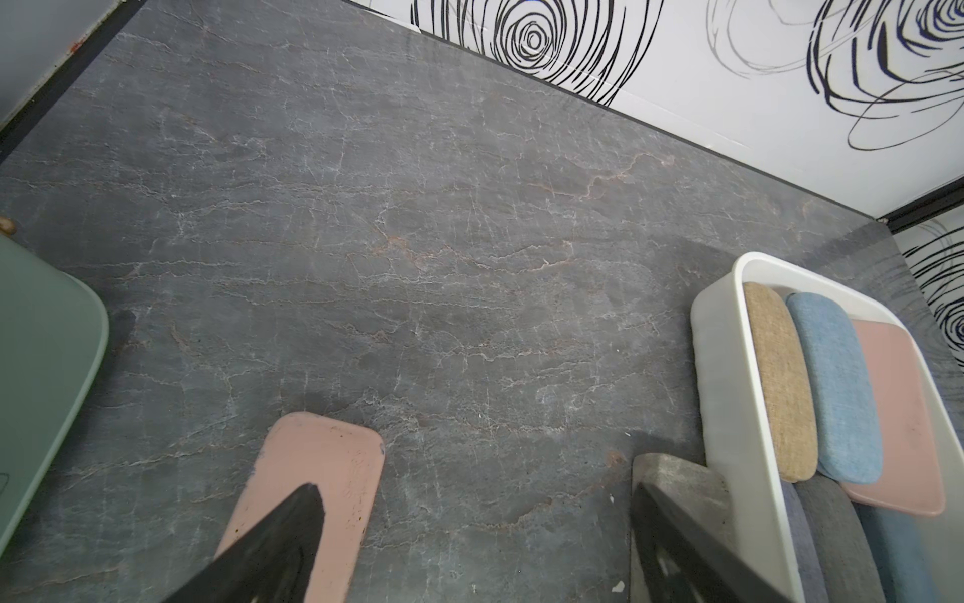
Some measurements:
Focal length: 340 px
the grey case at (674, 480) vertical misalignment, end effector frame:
down: 13.8 centimetres
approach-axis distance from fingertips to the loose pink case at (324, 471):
7.1 centimetres
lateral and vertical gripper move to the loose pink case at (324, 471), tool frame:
left: 9.0 centimetres / down: 8.0 centimetres
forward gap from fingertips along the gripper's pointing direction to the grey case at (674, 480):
10.9 centimetres
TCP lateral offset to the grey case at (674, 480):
right: 14.8 centimetres
